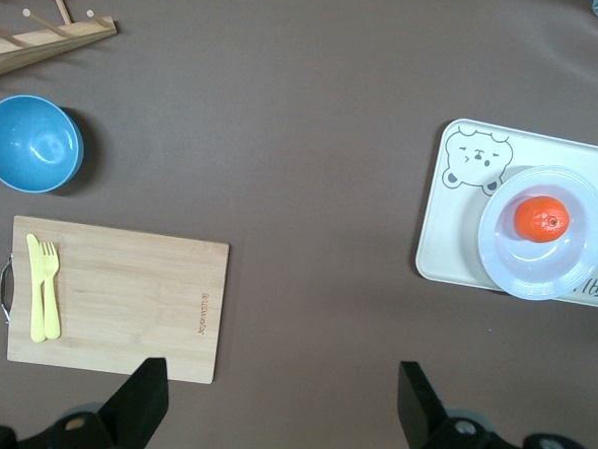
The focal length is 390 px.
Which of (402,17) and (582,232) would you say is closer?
(402,17)

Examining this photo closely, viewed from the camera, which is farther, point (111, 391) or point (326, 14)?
point (111, 391)

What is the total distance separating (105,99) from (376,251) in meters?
0.487

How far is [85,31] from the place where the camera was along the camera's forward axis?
575 millimetres

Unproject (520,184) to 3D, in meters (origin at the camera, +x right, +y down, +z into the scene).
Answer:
(0.367, -0.065, 0.640)

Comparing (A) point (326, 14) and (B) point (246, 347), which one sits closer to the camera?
(A) point (326, 14)

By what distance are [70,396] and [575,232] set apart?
901mm

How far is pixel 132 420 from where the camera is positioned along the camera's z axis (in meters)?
0.121

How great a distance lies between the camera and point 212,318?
640 mm

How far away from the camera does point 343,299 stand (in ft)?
2.155

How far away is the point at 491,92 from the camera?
62.7 cm

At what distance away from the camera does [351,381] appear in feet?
2.209

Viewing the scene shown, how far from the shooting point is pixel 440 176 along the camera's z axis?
25.06 inches

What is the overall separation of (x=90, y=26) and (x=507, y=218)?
707mm

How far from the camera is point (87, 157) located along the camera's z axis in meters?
0.618

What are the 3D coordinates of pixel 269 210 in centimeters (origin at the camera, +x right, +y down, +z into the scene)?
(-4.8, -2.2, 63.6)

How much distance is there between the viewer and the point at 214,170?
62.6 centimetres

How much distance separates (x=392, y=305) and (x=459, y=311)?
0.119 m

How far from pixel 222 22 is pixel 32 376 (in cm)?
64.8

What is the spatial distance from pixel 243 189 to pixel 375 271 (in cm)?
25.5

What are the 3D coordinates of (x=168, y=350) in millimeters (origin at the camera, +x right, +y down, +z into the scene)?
(-214, 207, 644)
